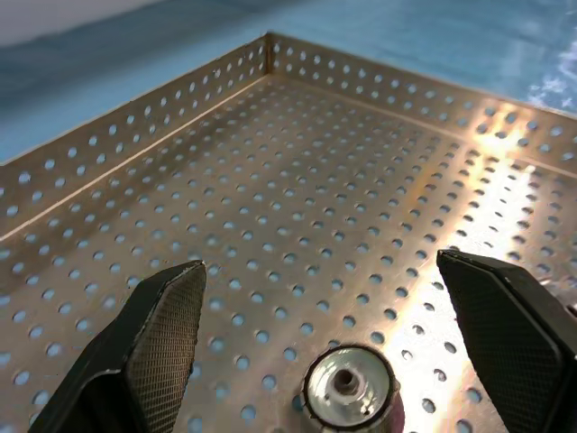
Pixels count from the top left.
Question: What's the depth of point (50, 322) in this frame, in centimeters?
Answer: 19.3 cm.

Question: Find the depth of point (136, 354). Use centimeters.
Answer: 6.4 cm.

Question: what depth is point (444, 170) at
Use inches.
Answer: 11.1 in.

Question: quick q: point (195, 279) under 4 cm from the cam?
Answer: No.

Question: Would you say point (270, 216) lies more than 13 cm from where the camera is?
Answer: Yes.

